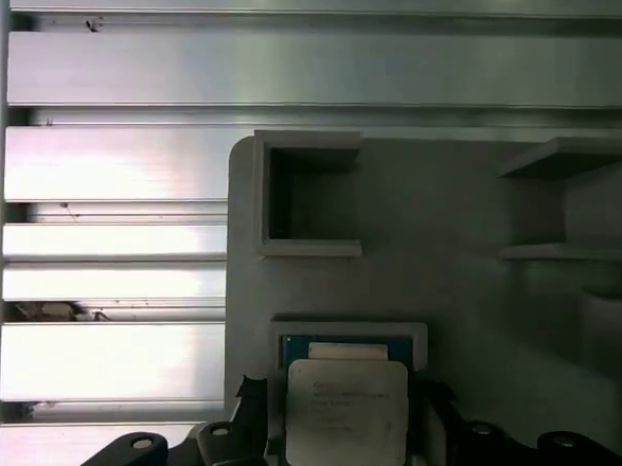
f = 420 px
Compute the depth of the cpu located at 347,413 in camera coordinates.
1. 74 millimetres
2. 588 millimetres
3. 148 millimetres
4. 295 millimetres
3
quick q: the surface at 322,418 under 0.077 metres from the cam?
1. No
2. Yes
1
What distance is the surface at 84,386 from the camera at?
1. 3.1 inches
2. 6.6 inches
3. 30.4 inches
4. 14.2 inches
2
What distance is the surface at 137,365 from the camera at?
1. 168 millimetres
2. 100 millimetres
1
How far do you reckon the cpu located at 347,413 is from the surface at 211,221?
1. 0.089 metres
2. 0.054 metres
1
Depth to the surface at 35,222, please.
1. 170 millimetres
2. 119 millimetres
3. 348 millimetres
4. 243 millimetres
1
